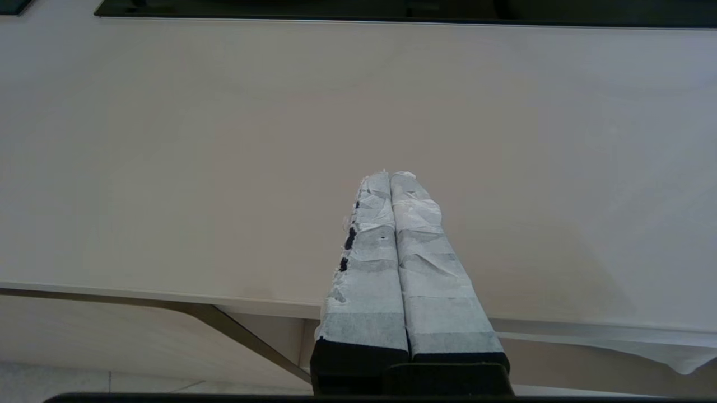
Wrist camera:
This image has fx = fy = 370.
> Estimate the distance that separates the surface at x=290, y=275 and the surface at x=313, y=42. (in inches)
9.0 inches
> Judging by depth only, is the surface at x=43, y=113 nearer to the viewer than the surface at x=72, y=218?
no
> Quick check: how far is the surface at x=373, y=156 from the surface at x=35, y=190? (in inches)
10.2 inches or so.
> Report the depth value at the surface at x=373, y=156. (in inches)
Looks like 10.9 inches.
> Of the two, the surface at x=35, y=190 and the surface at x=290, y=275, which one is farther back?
Farther: the surface at x=35, y=190
